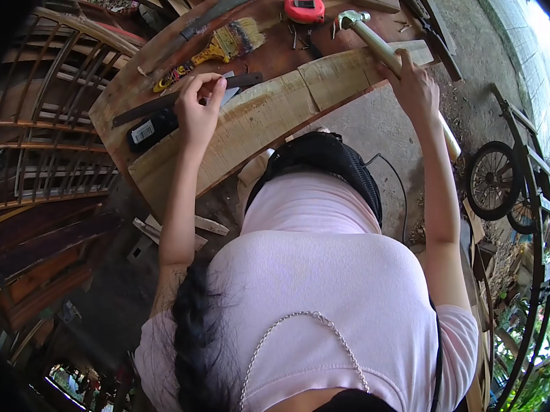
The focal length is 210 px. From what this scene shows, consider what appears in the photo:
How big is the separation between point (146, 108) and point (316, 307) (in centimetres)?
40.0

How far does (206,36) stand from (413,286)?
45.5cm

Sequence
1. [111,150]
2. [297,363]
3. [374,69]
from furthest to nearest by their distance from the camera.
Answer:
1. [111,150]
2. [374,69]
3. [297,363]

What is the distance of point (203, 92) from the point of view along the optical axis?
0.288 metres

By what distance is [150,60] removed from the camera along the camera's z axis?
244 mm

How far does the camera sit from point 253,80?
29.8 cm

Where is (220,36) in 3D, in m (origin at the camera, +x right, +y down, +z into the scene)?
(-0.096, -0.278, 0.253)

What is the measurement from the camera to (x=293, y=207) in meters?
0.306

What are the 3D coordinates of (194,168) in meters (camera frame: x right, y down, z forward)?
(-0.117, -0.055, 0.285)

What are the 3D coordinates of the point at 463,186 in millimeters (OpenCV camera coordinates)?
(1577, -176, 1238)

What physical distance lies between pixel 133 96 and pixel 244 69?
21.6 centimetres

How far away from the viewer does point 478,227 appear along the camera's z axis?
1278mm

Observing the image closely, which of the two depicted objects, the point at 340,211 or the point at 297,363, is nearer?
the point at 297,363

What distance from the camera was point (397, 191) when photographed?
4.424ft

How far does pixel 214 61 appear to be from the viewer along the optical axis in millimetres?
282

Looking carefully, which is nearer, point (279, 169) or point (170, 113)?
point (170, 113)

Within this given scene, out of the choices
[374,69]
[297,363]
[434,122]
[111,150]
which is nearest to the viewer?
[297,363]

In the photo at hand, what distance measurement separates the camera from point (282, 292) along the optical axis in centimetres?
16.0

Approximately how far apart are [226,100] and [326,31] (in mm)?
215

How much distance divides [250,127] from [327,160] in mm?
149

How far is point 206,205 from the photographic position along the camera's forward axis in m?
1.283

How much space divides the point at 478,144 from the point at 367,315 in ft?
6.493

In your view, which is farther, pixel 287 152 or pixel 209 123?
pixel 287 152
